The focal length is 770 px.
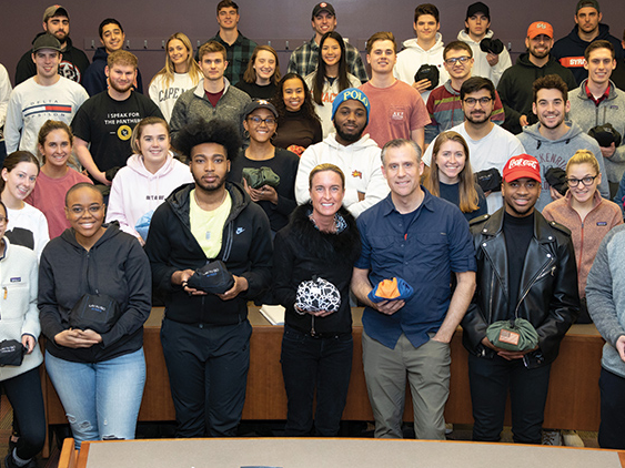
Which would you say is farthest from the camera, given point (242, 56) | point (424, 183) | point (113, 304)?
point (242, 56)

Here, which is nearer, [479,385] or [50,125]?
[479,385]

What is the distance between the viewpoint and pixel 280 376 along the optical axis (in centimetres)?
374

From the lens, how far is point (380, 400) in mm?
3393

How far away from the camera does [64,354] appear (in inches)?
127

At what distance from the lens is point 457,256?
3.26m

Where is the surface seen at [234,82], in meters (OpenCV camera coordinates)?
(-0.60, -1.17, 5.93)

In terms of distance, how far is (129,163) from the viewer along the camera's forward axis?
404cm

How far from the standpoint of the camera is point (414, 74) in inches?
228

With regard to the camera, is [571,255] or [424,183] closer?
[571,255]

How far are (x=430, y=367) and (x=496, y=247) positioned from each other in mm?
580

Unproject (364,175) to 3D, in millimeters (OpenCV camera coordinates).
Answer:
(279, -313, 4161)

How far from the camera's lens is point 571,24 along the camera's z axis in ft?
26.7

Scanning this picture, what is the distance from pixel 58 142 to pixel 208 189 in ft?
4.01

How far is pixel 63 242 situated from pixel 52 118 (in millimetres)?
1884

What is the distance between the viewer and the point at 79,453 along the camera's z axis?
2.40 m

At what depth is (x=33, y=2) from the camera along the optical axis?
7929 millimetres

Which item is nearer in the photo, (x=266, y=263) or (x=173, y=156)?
(x=266, y=263)

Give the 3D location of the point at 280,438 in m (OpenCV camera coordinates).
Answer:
(-0.11, 0.67, 2.54)

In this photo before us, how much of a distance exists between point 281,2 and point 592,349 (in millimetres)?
5644

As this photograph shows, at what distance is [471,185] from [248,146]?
1.31 meters

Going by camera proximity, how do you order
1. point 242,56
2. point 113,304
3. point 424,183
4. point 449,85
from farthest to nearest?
point 242,56 > point 449,85 > point 424,183 > point 113,304

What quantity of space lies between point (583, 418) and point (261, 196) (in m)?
1.93
